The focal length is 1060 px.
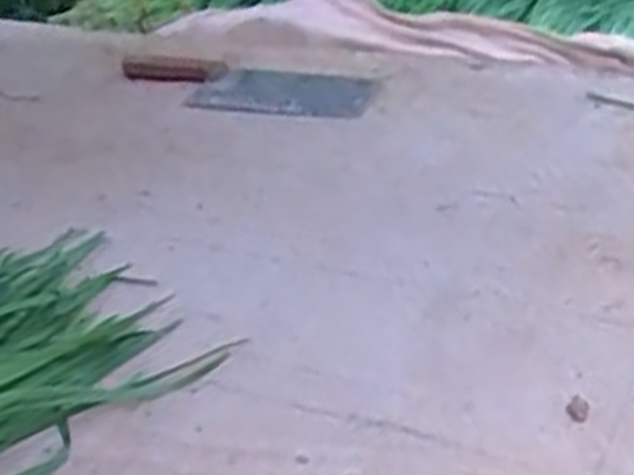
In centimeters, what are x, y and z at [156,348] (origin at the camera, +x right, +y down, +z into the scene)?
(-10.3, 7.1, 68.0)

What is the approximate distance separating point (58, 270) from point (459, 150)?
0.345m

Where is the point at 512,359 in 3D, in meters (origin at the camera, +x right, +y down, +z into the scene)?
(0.118, 0.074, 0.649)

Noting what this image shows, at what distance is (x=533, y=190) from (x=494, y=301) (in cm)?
16.2

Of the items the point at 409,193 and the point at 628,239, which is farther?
the point at 409,193

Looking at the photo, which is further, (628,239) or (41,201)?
(41,201)

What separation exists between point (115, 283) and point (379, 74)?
16.84 inches

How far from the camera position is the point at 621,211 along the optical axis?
0.799 metres

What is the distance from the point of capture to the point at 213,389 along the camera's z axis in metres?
0.643

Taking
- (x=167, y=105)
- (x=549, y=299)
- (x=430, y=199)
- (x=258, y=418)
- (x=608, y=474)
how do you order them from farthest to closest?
(x=167, y=105)
(x=430, y=199)
(x=549, y=299)
(x=258, y=418)
(x=608, y=474)

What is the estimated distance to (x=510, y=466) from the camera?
57.0cm

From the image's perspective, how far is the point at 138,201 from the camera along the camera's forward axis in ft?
2.855

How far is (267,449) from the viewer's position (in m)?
0.592

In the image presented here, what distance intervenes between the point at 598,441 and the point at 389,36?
39.36 inches

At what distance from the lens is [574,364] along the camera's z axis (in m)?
0.638

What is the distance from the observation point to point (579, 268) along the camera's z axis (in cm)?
73.7

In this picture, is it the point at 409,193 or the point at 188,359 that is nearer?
the point at 188,359

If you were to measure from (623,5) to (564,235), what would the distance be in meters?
1.100

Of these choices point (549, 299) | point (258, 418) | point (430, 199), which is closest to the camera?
point (258, 418)

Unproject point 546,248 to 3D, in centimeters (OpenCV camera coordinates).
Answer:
(16.2, 0.8, 76.1)

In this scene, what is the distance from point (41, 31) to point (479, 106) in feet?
1.902

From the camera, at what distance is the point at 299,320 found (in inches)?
27.34

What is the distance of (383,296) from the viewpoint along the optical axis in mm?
714
